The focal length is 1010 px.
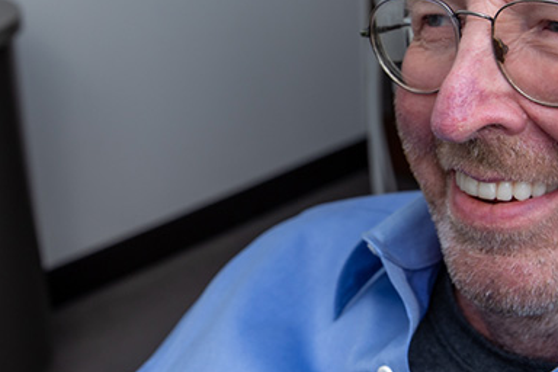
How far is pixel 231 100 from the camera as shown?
321 centimetres

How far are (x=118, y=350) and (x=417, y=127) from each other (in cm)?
184

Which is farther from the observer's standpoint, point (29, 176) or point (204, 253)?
point (204, 253)

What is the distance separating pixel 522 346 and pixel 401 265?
15 cm

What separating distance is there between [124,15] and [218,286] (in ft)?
5.60

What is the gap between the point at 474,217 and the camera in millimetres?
949

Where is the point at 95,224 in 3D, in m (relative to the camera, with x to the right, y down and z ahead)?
(-0.54, 0.11, 2.94)

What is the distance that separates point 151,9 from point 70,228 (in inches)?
26.5

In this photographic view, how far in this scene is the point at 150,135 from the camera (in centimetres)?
301

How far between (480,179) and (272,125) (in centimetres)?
244

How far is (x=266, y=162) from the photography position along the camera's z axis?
3.39m

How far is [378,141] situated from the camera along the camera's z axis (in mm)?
2132

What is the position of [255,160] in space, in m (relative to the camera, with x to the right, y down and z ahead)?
(-0.08, -0.08, 3.34)

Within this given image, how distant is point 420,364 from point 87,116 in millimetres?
1917

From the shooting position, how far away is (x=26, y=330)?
227 centimetres

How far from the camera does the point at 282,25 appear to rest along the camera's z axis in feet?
10.7

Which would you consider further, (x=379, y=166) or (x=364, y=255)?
(x=379, y=166)

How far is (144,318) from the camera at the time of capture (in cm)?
283

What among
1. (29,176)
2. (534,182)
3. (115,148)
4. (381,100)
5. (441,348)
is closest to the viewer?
(534,182)

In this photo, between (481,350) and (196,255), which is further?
(196,255)

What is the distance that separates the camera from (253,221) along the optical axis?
338 cm

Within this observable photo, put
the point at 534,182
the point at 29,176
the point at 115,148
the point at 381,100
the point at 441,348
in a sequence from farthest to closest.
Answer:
the point at 115,148
the point at 29,176
the point at 381,100
the point at 441,348
the point at 534,182

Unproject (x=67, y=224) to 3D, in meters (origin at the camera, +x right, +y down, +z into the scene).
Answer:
(-0.60, 0.11, 2.86)
